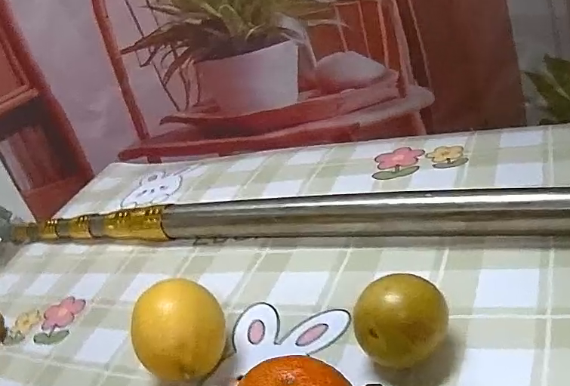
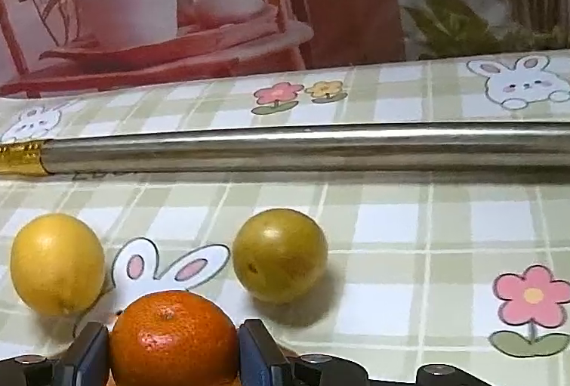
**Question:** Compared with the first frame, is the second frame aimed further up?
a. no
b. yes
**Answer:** a

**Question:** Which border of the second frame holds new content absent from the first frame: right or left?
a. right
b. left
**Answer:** a

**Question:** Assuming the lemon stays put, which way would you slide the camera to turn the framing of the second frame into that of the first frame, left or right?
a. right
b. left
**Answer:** b

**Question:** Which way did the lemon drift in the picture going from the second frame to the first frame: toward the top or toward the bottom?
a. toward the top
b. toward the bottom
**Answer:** b

